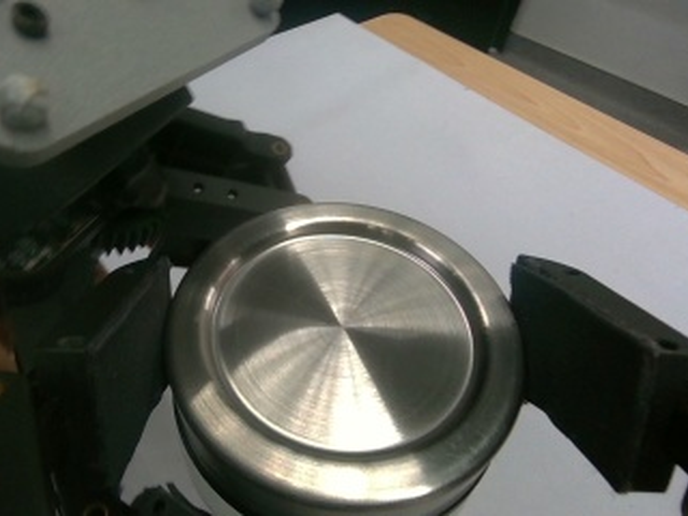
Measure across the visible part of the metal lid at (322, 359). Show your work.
Real size ≈ 6.3 cm
Edge pixels: (168, 359), (519, 359)
Size in the image = 519 - 168 = 351 px
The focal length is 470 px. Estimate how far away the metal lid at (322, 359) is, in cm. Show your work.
Depth = focal length * real size / size in the image = 470 * 6.3 / 351 = 8.4 cm
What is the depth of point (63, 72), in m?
0.07
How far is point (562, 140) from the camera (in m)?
0.39
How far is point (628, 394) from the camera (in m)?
0.07
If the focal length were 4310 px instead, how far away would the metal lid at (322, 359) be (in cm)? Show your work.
Depth = focal length * real size / size in the image = 4310 * 6.3 / 351 = 77.4 cm
